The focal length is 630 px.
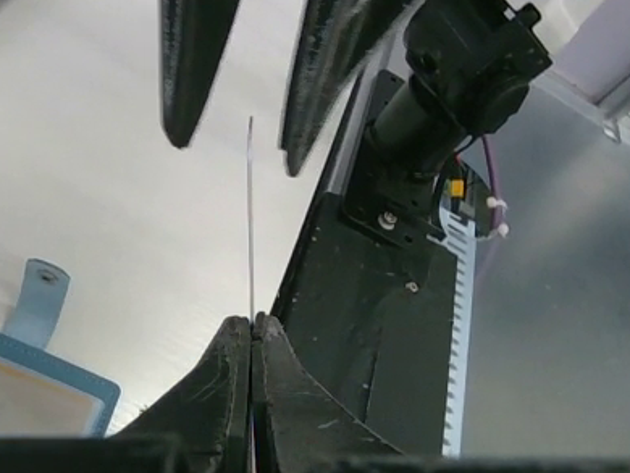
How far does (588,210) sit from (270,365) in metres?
0.60

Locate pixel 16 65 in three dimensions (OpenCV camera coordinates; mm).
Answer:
(-187, -108, 379)

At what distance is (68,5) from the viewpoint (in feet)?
1.42

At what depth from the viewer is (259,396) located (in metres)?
0.09

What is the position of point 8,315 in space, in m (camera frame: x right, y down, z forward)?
(-0.149, 0.038, 0.291)

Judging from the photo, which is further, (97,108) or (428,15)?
(428,15)

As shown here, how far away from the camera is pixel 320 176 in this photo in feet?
1.54

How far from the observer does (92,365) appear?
300 millimetres

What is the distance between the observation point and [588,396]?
480 mm

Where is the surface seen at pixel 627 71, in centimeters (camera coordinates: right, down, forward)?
(33.8, -17.9, 72.6)

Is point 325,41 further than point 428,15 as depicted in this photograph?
No

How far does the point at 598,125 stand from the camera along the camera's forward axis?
76.1 cm

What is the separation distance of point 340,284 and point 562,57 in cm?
47.5

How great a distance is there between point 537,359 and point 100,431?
324 millimetres

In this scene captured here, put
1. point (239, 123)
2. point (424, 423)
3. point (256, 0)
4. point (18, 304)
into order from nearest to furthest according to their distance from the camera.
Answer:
point (18, 304) < point (424, 423) < point (239, 123) < point (256, 0)

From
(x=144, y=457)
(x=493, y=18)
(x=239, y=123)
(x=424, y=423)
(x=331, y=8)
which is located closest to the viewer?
(x=144, y=457)

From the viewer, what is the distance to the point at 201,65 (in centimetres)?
15.1

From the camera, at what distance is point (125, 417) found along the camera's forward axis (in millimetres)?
294

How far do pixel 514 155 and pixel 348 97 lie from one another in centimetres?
18.6

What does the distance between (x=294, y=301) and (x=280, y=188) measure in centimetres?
9.1

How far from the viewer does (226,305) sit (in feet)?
1.19

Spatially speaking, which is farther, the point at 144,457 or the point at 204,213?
the point at 204,213

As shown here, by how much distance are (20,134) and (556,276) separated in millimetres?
431
